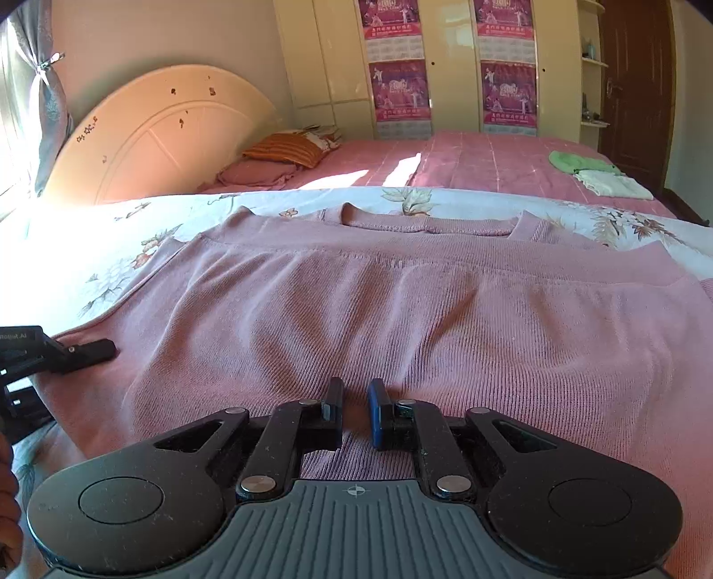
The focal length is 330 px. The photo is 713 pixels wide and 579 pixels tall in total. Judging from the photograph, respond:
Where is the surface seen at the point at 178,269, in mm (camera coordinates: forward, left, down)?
(284, 171, -38)

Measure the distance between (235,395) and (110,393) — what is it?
108 millimetres

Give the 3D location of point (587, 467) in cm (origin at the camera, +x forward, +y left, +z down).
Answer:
(5.3, -4.9, 3.4)

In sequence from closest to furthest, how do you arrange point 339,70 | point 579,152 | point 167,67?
1. point 167,67
2. point 579,152
3. point 339,70

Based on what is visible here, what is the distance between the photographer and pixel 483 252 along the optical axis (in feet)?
0.75

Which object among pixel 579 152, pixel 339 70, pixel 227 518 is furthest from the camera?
pixel 339 70

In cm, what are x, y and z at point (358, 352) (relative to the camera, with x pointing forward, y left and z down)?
(17.3, -0.1, 2.3)

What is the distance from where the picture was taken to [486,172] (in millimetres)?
1035

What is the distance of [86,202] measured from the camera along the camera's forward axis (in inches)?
31.72

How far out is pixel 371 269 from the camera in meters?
0.22

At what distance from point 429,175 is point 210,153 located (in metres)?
1.05

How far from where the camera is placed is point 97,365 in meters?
0.20

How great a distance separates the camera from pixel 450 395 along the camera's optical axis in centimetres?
14.0

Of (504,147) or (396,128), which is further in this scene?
(396,128)

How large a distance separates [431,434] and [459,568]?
41 millimetres

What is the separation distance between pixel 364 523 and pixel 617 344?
18.1 cm

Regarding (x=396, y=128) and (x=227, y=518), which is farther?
(x=396, y=128)

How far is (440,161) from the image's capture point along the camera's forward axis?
1183 millimetres

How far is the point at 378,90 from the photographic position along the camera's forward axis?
192.6 cm

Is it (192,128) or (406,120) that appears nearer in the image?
(192,128)

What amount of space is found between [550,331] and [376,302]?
4.08 inches

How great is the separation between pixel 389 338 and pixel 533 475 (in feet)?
0.41

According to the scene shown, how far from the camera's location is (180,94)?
3.590 ft
